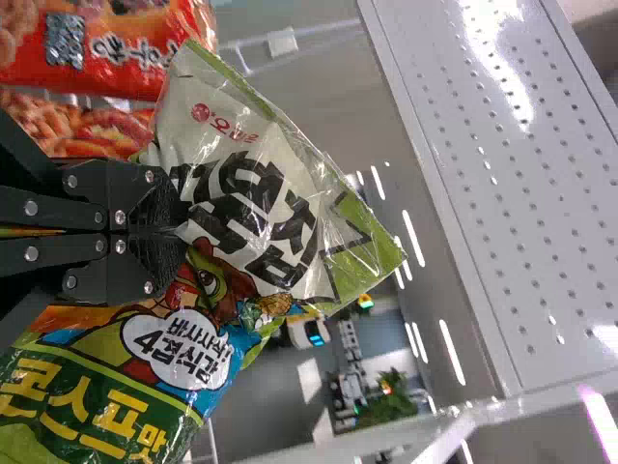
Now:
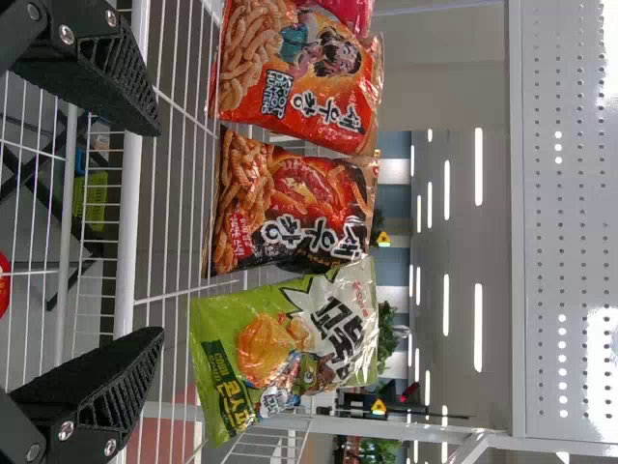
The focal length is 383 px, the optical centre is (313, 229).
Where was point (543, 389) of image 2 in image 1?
[520, 314]
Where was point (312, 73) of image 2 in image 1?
[109, 11]
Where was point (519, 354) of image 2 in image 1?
[471, 276]
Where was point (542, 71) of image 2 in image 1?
out of view
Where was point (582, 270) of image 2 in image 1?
[506, 148]
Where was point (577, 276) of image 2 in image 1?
[504, 158]
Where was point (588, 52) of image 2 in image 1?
out of view
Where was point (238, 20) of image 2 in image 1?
out of view
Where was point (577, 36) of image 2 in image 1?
out of view
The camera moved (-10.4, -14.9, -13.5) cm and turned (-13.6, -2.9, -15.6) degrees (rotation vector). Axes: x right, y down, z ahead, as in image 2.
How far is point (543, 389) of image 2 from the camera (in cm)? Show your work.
In image 1: (520, 314)
Lens distortion: small
With the camera's turn undone = (520, 314) rotated by (13.6, 2.9, 15.6) degrees = (518, 278)
Disparity in y = 278 − 389 = -111 px
Pixels from centre = 278 − 229 = 49 px
Depth = (focal length × move down − pixels from centre × move ahead) ÷ disparity = (383 × (-14.9) − 49 × (-13.5)) ÷ (-111) = (-5706.7 − (-661.5)) ÷ (-111) = -5045.2 ÷ (-111) = 45.5 cm
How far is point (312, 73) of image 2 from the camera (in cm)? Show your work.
In image 1: (109, 11)
Lens distortion: small
With the camera's turn undone = (109, 11) rotated by (13.6, 2.9, 15.6) degrees = (185, -181)
Disparity in y = -181 − 73 = -254 px
Pixels from centre = -181 − 229 = -410 px
Depth = (focal length × move down − pixels from centre × move ahead) ÷ disparity = (383 × (-14.9) − (-410) × (-13.5)) ÷ (-254) = (-5706.7 − 5535) ÷ (-254) = -11241.7 ÷ (-254) = 44.3 cm
